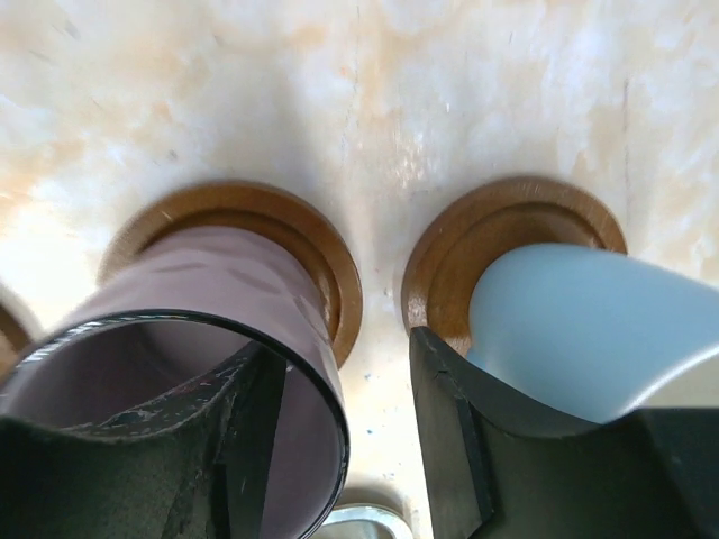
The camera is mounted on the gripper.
**How much left-right adjustment before the fingers are lined up with the light blue cup at pixel (573, 326)?**
Right: 2.6 inches.

**Need the left-right offset of the purplish-grey cup at pixel (212, 292) wrt the fingertips.**
Left: 1.2 inches.

